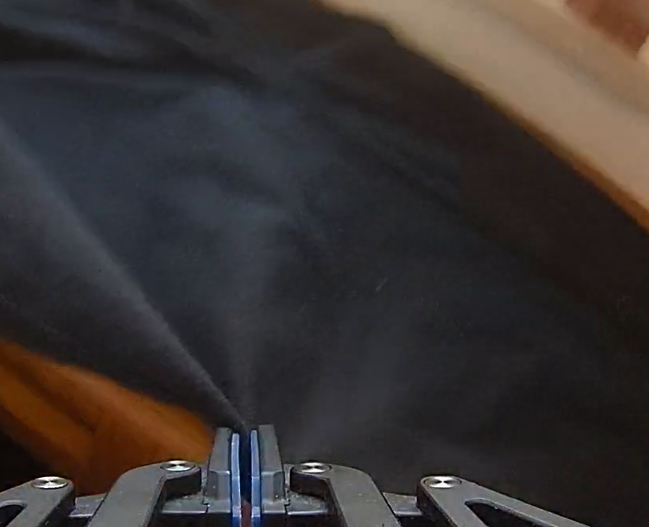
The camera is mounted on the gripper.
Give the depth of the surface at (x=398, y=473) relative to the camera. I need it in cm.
Around 25 centimetres.
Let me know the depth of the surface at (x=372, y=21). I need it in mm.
Around 503 millimetres.
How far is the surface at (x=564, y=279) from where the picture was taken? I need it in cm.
Around 38 centimetres.
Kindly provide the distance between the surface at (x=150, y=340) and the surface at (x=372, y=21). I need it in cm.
Around 39 centimetres.
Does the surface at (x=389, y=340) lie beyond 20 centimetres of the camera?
Yes.
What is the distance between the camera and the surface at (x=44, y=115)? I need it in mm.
Around 288 millimetres.
